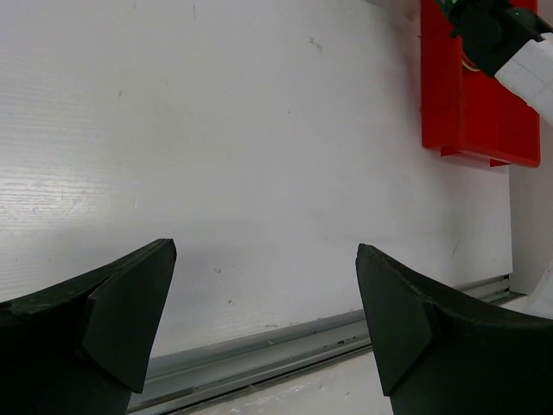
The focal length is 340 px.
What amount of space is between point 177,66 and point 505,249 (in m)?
0.757

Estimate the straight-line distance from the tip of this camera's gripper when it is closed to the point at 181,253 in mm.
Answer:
237

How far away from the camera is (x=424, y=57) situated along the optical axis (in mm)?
586

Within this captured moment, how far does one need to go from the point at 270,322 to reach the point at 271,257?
8.0cm

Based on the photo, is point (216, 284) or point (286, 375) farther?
point (286, 375)

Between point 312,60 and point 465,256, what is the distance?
18.62 inches

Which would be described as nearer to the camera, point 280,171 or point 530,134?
point 280,171

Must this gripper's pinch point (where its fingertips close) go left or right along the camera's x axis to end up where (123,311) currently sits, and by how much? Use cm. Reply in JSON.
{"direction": "left", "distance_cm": 4.1}

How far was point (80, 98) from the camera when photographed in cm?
31.8

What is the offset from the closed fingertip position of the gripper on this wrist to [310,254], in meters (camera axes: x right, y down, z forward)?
(0.052, 0.042, 0.307)

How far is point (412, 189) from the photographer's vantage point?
0.575 metres

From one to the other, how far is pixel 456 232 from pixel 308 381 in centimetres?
40.6

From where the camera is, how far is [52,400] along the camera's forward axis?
0.244 feet

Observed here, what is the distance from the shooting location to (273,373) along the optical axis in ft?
1.387

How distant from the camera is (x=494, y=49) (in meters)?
0.386

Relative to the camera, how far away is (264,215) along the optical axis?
0.421m

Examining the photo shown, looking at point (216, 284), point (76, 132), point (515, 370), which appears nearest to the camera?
point (515, 370)

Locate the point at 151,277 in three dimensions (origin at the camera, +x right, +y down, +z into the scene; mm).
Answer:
(-46, 25, 126)

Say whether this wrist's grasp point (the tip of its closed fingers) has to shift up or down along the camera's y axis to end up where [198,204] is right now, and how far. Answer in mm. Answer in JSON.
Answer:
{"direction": "up", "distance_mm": 24}

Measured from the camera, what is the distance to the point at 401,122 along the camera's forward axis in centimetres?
56.5

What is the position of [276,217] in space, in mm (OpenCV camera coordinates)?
(-1, 8, 429)

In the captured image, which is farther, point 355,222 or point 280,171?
point 355,222

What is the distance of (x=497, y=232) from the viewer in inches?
28.55

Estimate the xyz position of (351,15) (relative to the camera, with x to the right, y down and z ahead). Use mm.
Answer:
(113, -296, 511)

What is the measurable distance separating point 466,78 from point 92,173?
0.692 m

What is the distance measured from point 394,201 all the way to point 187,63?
1.215 feet

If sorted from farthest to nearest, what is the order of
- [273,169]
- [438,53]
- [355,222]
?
[438,53]
[355,222]
[273,169]
